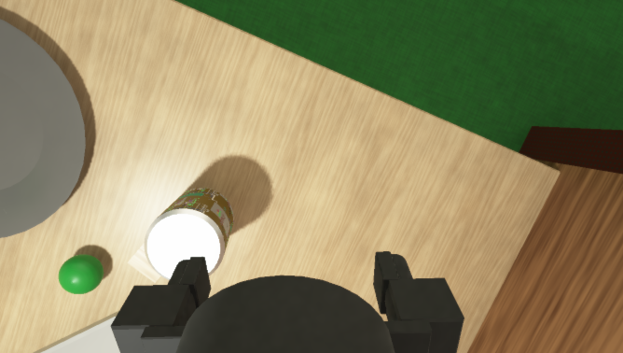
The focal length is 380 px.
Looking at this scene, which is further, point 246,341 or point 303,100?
point 303,100

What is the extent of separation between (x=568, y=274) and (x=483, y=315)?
13.4 cm

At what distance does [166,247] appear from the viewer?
346 mm

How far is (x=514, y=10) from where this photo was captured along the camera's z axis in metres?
1.30

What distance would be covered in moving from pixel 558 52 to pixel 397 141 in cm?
121.3

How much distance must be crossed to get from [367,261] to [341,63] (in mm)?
914

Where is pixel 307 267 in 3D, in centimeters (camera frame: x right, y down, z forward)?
(-0.5, 11.7, 48.2)

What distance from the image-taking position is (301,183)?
1.520 feet

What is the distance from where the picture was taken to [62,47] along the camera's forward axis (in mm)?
409

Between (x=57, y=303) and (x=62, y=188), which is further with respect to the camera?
(x=57, y=303)

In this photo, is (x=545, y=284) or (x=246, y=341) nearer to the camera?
(x=246, y=341)

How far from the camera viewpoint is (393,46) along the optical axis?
1.28 m

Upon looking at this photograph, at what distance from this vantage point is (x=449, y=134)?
18.70 inches

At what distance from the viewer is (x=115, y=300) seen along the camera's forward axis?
46.0 centimetres

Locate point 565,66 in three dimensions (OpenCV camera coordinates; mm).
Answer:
(885, -380, 1357)

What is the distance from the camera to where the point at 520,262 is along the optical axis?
0.50 m

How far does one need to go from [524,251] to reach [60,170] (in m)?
0.58
